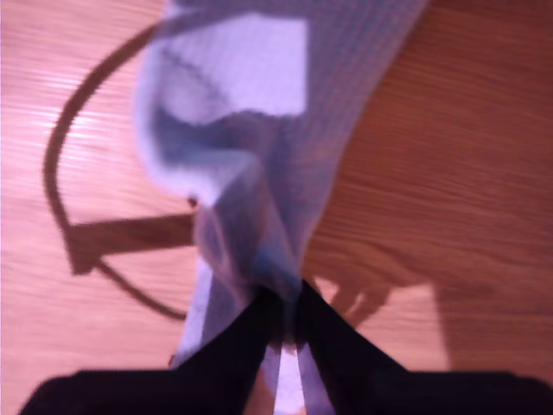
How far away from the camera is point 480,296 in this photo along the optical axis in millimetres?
172

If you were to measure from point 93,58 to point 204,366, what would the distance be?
0.089 metres

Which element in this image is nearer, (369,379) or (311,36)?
(369,379)

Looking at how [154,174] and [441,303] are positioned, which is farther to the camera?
[441,303]

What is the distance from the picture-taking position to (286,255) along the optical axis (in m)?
0.137

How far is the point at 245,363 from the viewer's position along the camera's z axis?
8.0 cm

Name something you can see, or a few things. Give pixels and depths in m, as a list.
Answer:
- plain lavender sock (260,130): 0.126 m

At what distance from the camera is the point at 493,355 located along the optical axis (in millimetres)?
188

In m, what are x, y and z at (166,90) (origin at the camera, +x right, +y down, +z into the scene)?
(-0.034, -0.035, 0.116)

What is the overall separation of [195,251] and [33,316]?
2.41 inches

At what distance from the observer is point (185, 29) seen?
11.2 centimetres

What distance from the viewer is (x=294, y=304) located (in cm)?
11.6

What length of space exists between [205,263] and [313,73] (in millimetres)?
75

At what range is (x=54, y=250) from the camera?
0.130 m

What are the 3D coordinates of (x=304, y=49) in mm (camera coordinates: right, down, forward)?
(7, -49, 120)

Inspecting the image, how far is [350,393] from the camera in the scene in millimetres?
65

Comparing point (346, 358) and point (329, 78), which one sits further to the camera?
point (329, 78)

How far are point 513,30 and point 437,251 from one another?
0.270 feet
